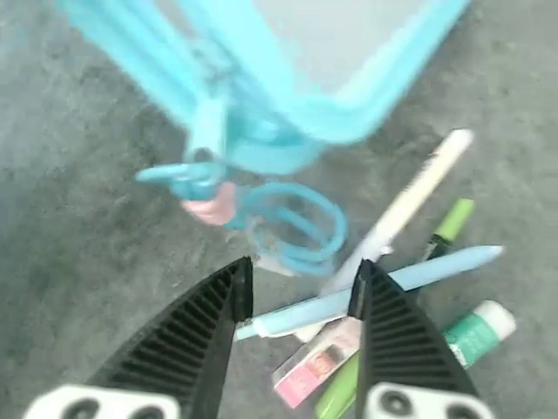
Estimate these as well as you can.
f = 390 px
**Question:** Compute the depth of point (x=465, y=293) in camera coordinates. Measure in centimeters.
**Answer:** 22.4 cm

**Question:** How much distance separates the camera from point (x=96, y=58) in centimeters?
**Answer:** 21.1 cm

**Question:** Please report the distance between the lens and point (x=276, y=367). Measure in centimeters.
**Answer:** 21.2 cm

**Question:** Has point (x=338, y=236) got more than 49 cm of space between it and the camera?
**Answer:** no

